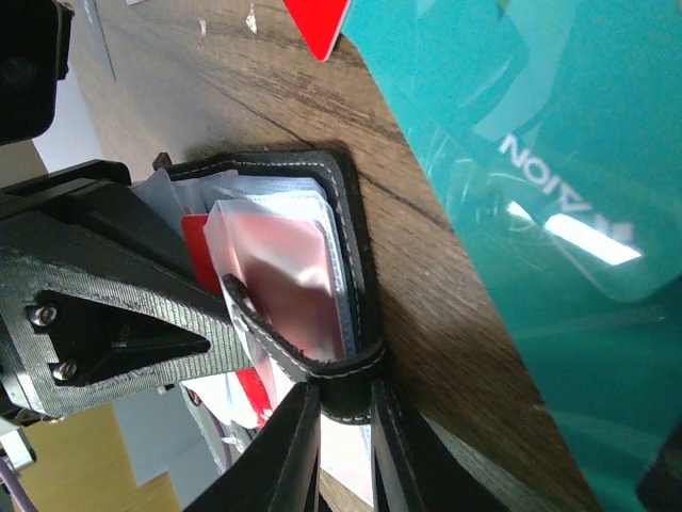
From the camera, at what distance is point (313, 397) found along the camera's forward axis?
0.086 m

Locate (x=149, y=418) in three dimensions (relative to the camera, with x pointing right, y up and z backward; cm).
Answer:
(-163.5, -140.5, -356.4)

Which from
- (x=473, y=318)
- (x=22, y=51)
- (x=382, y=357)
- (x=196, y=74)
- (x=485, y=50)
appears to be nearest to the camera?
(x=485, y=50)

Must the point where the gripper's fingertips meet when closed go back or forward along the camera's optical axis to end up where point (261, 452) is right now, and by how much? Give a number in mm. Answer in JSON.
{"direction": "back", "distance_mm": 33}

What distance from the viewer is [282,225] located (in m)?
0.102

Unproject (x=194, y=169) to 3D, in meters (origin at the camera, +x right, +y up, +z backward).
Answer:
(-0.049, 0.029, -0.140)

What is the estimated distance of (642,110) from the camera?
3.6 centimetres

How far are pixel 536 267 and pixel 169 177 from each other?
0.131 m

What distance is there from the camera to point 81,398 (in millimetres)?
132

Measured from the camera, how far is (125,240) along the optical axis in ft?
0.423

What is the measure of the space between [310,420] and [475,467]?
0.115ft

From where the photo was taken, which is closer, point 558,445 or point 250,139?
point 558,445

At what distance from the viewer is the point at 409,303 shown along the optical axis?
82 millimetres

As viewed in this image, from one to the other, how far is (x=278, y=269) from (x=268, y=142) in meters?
0.034

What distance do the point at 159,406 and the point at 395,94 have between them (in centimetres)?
413.7

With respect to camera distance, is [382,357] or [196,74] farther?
[196,74]

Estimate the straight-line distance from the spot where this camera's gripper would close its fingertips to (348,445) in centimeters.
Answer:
3.9

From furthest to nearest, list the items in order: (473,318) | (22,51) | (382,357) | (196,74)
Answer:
1. (196,74)
2. (22,51)
3. (382,357)
4. (473,318)

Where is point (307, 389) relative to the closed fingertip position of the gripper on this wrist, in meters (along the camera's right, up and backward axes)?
(-0.008, 0.006, 0.008)

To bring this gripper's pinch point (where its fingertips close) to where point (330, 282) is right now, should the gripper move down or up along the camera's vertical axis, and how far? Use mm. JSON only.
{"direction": "up", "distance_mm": 29}

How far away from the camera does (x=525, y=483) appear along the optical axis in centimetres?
7.2

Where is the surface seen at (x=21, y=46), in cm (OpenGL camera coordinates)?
(-8.5, 5.6, -11.0)

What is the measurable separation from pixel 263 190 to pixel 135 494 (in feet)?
12.816

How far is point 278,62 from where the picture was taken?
0.297ft

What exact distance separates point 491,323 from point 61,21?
13.9 centimetres

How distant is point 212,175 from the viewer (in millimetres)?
132
